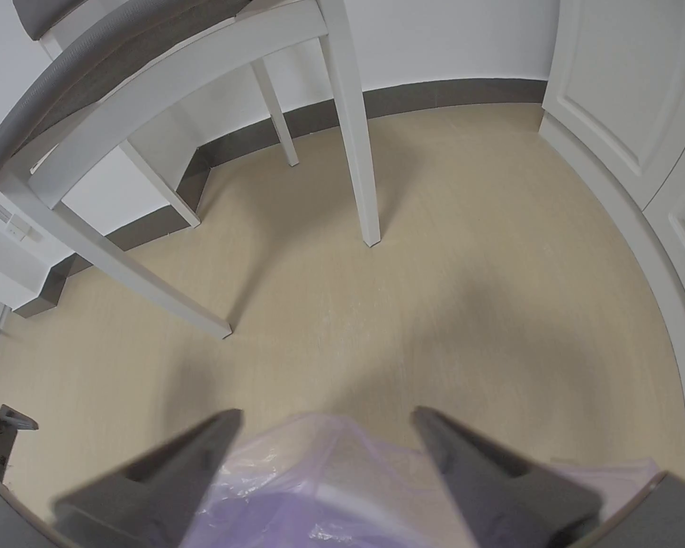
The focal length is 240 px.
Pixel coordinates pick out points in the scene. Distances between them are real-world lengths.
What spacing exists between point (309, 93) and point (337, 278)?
584mm

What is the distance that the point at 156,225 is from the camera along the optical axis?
58.6cm

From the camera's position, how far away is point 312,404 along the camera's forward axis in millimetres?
344

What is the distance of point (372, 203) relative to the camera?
38.7 centimetres

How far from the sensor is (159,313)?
0.488m

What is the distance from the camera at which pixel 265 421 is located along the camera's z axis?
33.9 centimetres

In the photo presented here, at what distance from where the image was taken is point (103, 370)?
1.421 feet

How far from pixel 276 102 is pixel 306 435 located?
2.234ft

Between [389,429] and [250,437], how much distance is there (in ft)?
0.726

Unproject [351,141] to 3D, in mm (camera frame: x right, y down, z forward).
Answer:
(14, -166, 288)

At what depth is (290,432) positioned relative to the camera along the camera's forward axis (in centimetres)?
32.6

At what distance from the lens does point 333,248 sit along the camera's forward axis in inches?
19.11

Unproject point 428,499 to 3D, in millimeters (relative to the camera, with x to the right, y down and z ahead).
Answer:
(124, 303, 246)

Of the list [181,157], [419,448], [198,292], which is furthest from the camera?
[181,157]

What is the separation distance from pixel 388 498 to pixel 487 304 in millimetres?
330

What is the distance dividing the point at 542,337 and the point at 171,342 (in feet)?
2.307

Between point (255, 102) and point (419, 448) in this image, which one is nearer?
point (419, 448)

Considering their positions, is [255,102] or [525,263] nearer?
[525,263]

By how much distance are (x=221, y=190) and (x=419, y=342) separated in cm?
68.0

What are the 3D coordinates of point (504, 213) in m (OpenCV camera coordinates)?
(0.336, -0.126, 0.454)

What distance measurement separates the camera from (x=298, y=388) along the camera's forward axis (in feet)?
1.179

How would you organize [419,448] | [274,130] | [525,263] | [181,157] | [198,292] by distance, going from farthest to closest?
[274,130] → [181,157] → [198,292] → [525,263] → [419,448]
